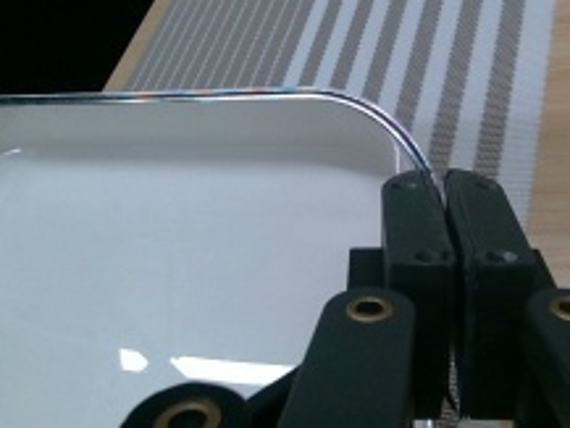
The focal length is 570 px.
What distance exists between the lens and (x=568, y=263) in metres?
0.187

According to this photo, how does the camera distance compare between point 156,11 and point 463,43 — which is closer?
point 463,43

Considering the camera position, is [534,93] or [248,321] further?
[534,93]

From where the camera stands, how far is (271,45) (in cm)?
35.2

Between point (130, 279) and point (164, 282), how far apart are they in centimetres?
1.2

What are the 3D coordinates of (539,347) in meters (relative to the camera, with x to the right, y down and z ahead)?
(0.030, 0.016, 0.064)

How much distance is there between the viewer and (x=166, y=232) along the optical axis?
0.546 feet

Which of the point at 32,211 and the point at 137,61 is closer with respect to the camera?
the point at 32,211

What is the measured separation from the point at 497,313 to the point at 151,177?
4.81 inches

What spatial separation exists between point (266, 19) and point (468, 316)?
32.7 centimetres

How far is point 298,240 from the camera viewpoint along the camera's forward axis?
0.458 ft

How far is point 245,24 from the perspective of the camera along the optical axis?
1.249 ft

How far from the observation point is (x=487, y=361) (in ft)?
0.248

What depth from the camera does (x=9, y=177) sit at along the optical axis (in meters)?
0.190

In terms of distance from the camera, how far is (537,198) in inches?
8.09

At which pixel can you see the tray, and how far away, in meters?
(137, 263), 0.169 meters

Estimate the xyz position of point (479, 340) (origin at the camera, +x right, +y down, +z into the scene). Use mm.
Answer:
(26, 17, 75)
